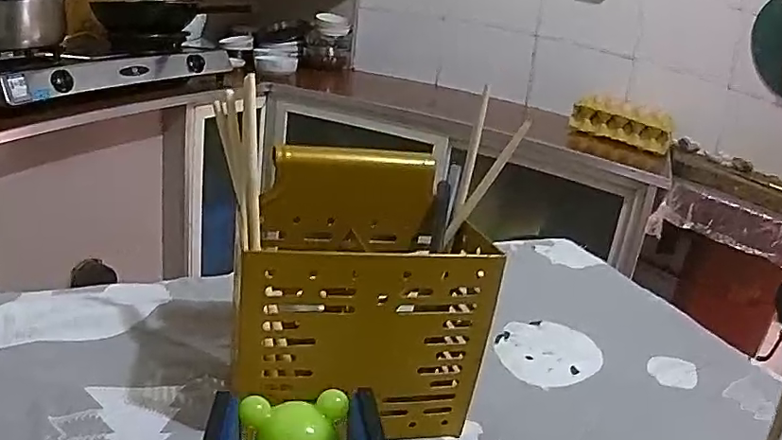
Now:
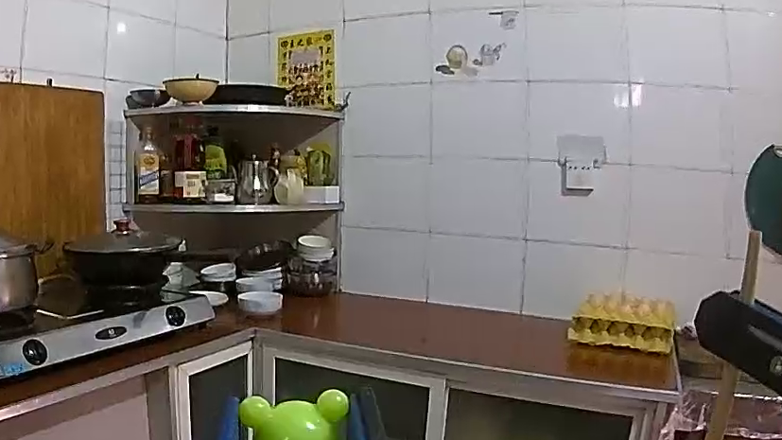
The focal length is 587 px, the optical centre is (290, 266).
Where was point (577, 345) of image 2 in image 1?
[577, 133]
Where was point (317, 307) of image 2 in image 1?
[330, 78]
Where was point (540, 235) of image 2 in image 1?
[551, 33]
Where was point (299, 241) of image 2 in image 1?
[317, 17]
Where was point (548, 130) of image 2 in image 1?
out of view
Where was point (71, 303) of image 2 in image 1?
[96, 50]
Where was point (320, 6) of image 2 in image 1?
out of view
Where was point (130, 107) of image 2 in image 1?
out of view
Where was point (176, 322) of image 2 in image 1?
[196, 69]
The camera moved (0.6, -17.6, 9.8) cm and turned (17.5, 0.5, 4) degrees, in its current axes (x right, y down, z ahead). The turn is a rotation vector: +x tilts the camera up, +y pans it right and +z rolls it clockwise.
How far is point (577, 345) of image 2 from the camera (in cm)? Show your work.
In image 1: (577, 133)
Lens distortion: too large to triangulate
Depth ~ 141.5 cm
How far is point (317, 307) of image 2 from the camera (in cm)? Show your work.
In image 1: (330, 78)
Lens distortion: too large to triangulate
Depth ~ 187.5 cm
